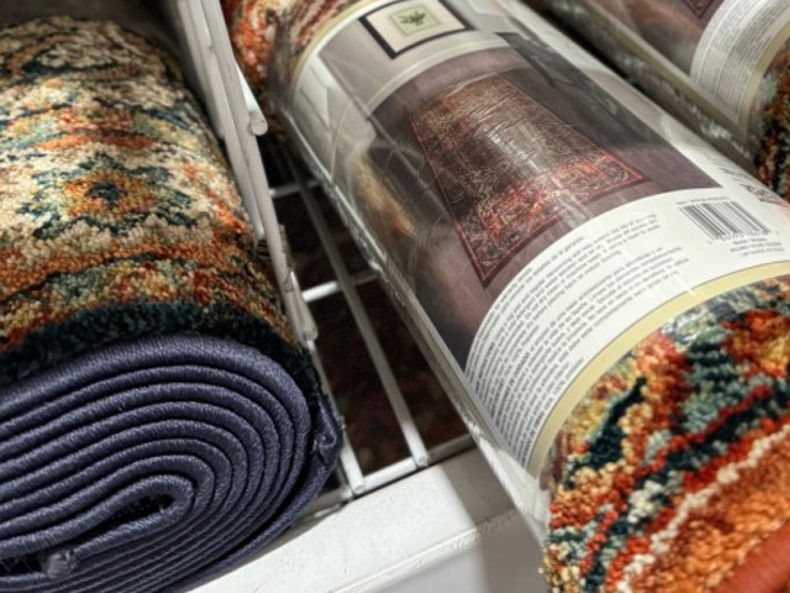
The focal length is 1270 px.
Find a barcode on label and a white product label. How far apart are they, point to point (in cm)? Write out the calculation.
Barcode on label: pixel (725, 219), depth: about 38.8 cm
White product label: pixel (529, 197), depth: about 40.5 cm
Offset in the image plane: about 6.0 cm
Depth offset = 40.5 - 38.8 = 1.7 cm
Straight-line distance = sqrt(offset in the image plane^2 + depth offset^2) = sqrt(6.0^2 + 1.7^2) = 6.2 cm
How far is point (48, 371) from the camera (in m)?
0.357
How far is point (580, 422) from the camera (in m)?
0.350
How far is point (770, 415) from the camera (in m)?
0.329
